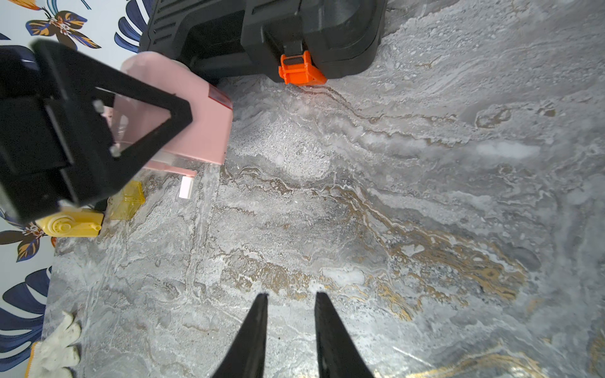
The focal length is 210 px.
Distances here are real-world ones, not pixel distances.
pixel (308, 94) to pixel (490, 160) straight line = 7 inches.
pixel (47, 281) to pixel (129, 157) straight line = 29 inches.
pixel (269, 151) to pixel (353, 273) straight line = 6 inches.
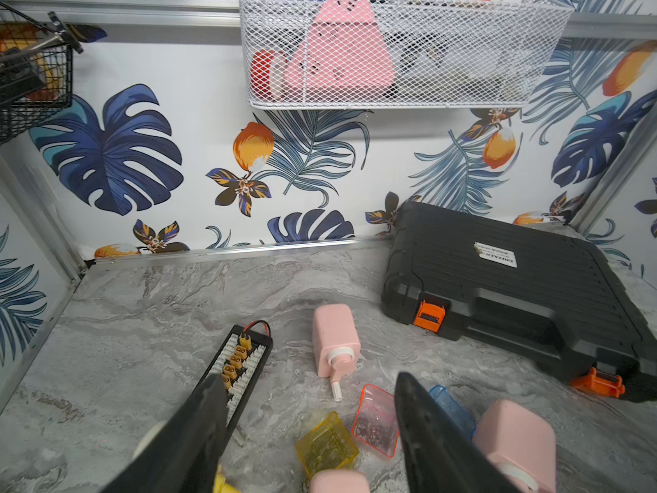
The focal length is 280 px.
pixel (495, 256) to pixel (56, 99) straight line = 28 inches.
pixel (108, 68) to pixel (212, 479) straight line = 20 inches.
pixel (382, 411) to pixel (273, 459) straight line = 6 inches.
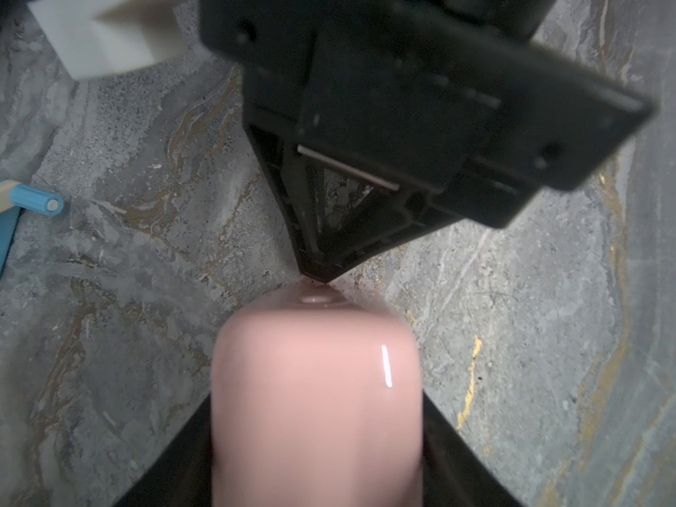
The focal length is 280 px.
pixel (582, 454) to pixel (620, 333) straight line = 2 inches.
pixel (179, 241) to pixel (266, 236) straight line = 2 inches.
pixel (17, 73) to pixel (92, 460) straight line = 8 inches.
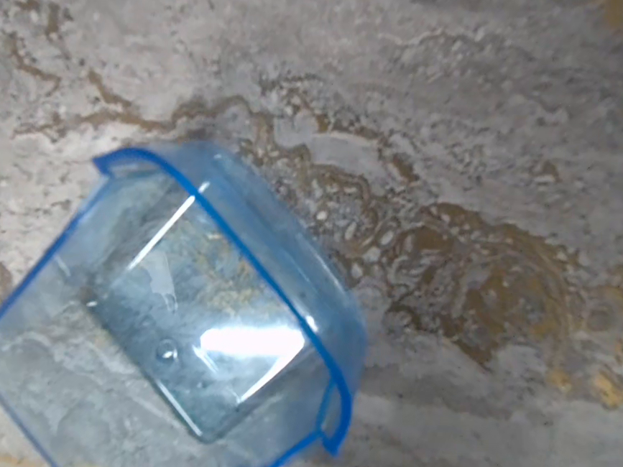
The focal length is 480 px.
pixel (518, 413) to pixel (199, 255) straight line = 3 inches.
